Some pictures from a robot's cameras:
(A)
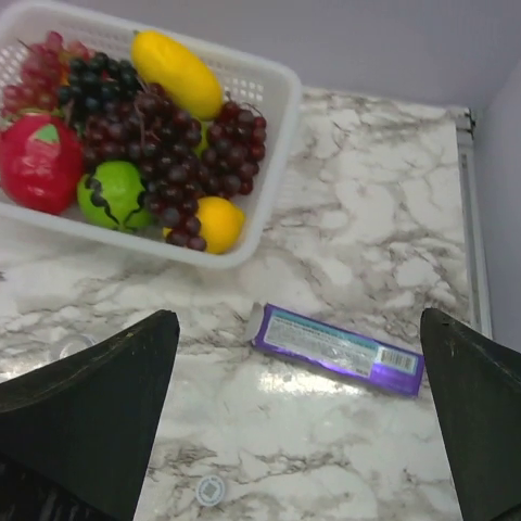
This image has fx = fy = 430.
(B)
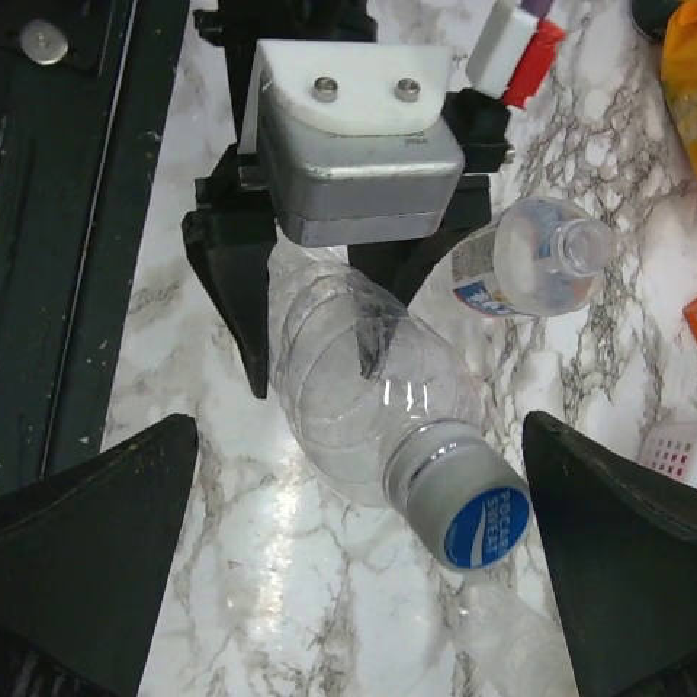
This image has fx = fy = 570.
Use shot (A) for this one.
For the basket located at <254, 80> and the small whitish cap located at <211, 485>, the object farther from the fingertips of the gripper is the basket.
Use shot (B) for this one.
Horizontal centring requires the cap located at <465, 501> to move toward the left.
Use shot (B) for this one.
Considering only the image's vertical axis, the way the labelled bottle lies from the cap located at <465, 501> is up.
